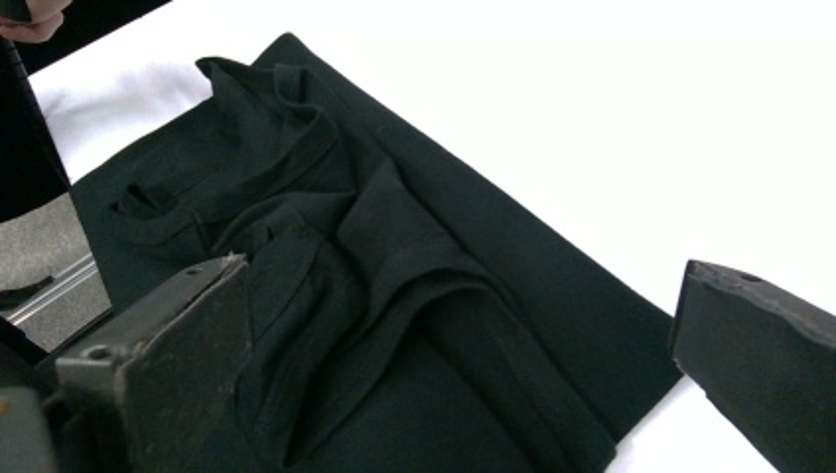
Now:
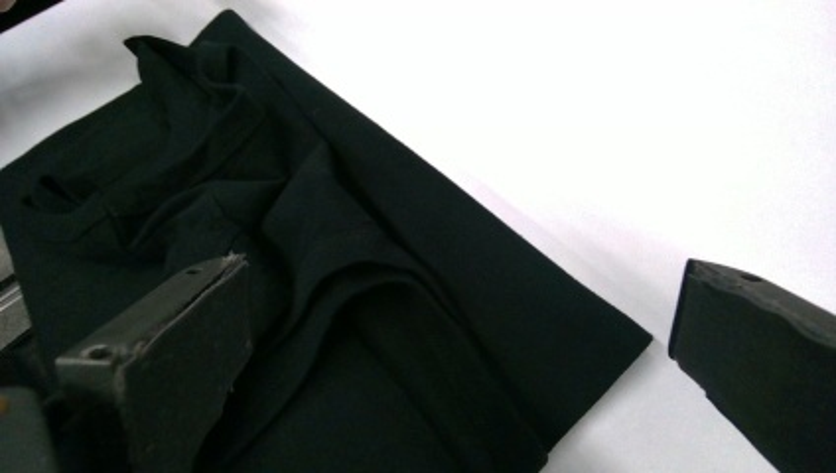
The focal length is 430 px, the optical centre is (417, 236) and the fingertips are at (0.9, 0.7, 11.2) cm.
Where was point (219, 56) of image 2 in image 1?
[294, 78]
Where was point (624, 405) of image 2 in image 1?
[685, 405]
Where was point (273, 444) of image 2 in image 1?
[351, 435]
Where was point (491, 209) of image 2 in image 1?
[548, 224]
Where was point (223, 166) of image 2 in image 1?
[299, 179]
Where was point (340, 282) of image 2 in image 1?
[419, 287]
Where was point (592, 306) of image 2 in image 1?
[649, 314]
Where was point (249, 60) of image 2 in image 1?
[317, 81]
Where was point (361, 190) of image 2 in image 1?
[426, 203]
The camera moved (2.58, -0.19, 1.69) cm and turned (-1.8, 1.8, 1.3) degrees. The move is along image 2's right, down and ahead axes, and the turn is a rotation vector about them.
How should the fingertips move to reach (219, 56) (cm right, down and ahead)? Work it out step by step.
Same point in image 1: (294, 78)
Lens distortion: small
Without the rotation = (294, 78) rotated by (1.8, -1.8, -1.3) degrees = (274, 64)
Parallax in x = 274 - 219 = 55 px
Pixels from centre = 274 - 417 = -143 px
Depth = (focal length * move right - pixels from centre * move ahead) / parallax = (430 * 2.58 - (-143) * 1.69) / 55 = (1109.4 - (-241.67)) / 55 = 1351.07 / 55 = 24.6 cm
Right of the camera: about -11.4 cm
Down from the camera: about -10.4 cm
From the fingertips = (right, down, depth) - fingertips = (-11.4, -10.4, 24.6) - (0.9, 0.7, 11.2) = (-12.3, -11.1, 13.4) cm
Between the fingers? no
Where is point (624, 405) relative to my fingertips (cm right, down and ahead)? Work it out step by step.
Same point in image 1: (685, 405)
Lens distortion: small
Without the rotation = (685, 405) rotated by (1.8, -1.8, -1.3) degrees = (667, 381)
Parallax in x = 667 - 624 = 43 px
Pixels from centre = 667 - 417 = 250 px
Depth = (focal length * move right - pixels from centre * move ahead) / parallax = (430 * 2.58 - 250 * 1.69) / 43 = (1109.4 - 422.5) / 43 = 686.9 / 43 = 16.0 cm
Right of the camera = (x - centre x) * depth / focal length = (624 - 417) * 16.0 / 430 = 7.7 cm
Down from the camera = (y - centre y) * depth / focal length = (405 - 236) * 16.0 / 430 = 6.3 cm
From the fingertips = (right, down, depth) - fingertips = (7.7, 6.3, 16.0) - (0.9, 0.7, 11.2) = (6.8, 5.6, 4.8) cm
Between the fingers? no
